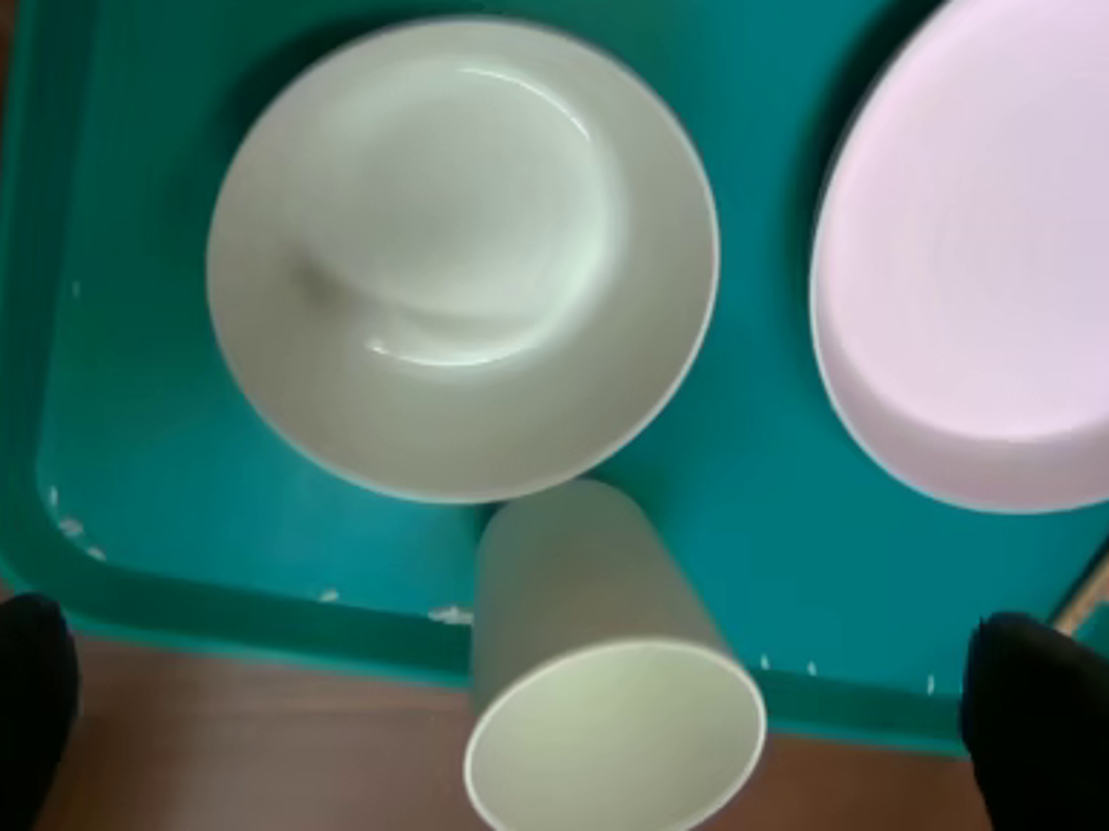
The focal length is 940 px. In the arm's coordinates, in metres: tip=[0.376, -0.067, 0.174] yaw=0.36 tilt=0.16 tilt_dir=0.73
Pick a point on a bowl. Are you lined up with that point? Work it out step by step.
Bowl: at (461, 254)
Going straight down, the gripper lands at: (427, 194)
Gap right in the picture ≈ 0.009 m
Gap up in the picture ≈ -0.017 m
Picture right, in the arm's axes = (cos(yaw), sin(yaw)) = (cos(0.36), sin(0.36)) = (0.936, 0.352)
Picture up, in the arm's axes = (-sin(yaw), cos(yaw)) = (-0.352, 0.936)
Move = gap right * picture right + gap up * picture up = 0.009 * (0.936, 0.352) + (-0.017) * (-0.352, 0.936) = (0.014, -0.013) m
New position = tip + move = (0.376, -0.067) + (0.014, -0.013) = (0.390, -0.080) m
Distance to move = sqrt(0.014^2 + (-0.013)^2) = 0.019 m
Lined up (within 0.02 m)? 0.019 < 0.02, so yes
